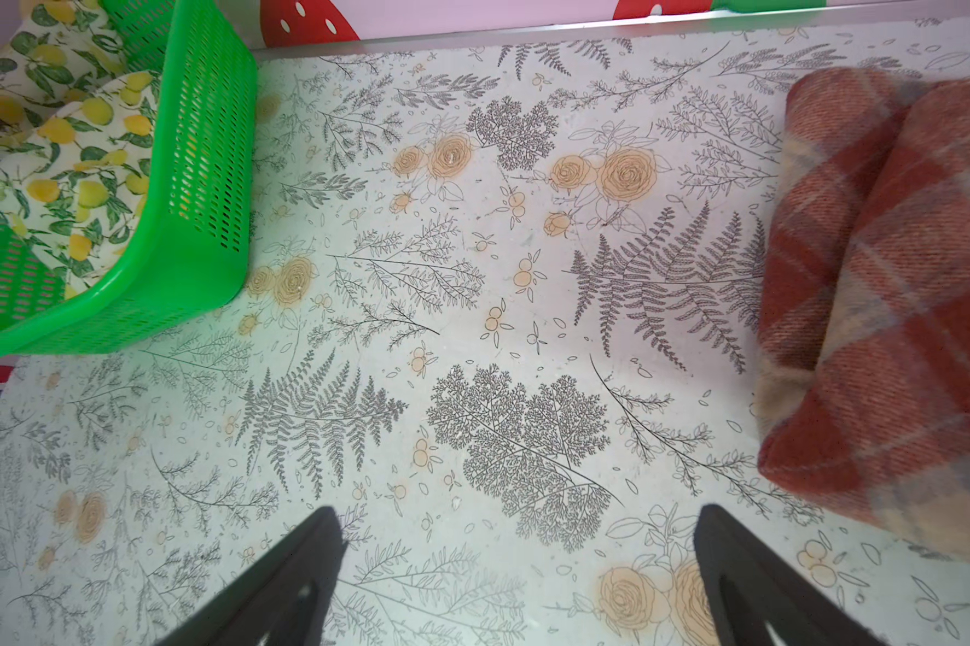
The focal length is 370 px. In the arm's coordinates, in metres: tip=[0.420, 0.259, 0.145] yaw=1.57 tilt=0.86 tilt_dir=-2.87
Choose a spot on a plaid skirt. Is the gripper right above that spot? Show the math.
Plaid skirt: at (921, 283)
Going straight down, the gripper lands at: (583, 492)
Error right in the image ≈ 0.155 m
Error up in the image ≈ 0.081 m
Image right, in the arm's axes = (cos(yaw), sin(yaw)) = (cos(1.57), sin(1.57)) = (0.001, 1.000)
Image up, in the arm's axes = (-sin(yaw), cos(yaw)) = (-1.000, 0.001)
Move = error right * image right + error up * image up = 0.155 * (0.001, 1.000) + 0.081 * (-1.000, 0.001) = (-0.081, 0.155) m
Goal = tip + move = (0.420, 0.259) + (-0.081, 0.155) = (0.339, 0.414) m
Length of the move = sqrt((-0.081)^2 + 0.155^2) = 0.175 m
Lined up (within 0.02 m)? 0.175 >= 0.02, so no
